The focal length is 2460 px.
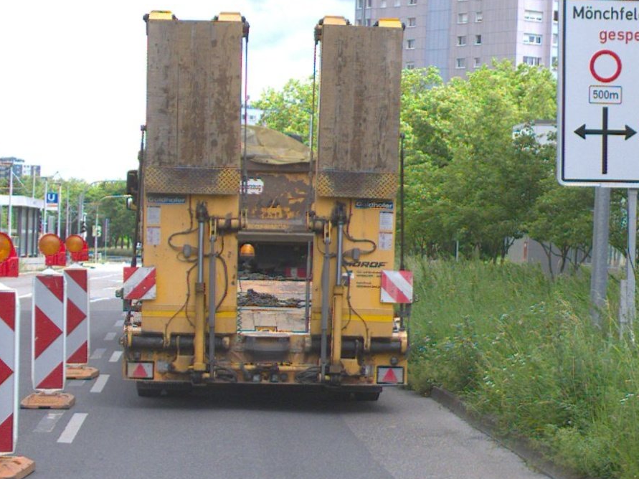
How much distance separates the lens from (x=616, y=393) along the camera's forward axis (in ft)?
52.8

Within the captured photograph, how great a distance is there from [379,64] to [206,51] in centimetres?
149

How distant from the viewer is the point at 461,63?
20.7 m

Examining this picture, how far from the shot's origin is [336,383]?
21428 millimetres

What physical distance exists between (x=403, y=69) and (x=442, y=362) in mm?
4261

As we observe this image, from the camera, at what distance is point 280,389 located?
80.8ft

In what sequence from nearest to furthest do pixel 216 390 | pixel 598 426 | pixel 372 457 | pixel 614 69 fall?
pixel 598 426 < pixel 372 457 < pixel 614 69 < pixel 216 390

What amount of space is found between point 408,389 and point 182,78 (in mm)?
5274

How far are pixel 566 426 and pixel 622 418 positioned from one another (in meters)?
1.64

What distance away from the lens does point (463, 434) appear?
19758mm

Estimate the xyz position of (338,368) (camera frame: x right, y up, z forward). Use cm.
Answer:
(16, -112, 2135)

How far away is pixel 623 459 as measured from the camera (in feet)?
48.2

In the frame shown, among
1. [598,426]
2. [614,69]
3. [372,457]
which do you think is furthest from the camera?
[614,69]

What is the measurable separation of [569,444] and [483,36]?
15.8ft

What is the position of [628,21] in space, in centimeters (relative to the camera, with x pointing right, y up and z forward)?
(260, 182, 2062)

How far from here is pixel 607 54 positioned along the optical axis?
807 inches

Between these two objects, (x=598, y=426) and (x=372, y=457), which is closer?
(x=598, y=426)

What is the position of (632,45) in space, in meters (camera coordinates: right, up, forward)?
(2.62, 1.62, 20.59)

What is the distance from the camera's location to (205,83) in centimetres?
2106

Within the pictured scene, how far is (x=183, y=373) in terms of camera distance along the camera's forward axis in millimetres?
21403

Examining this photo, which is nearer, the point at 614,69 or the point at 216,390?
the point at 614,69

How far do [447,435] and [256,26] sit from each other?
159 inches

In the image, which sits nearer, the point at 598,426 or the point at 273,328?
the point at 598,426
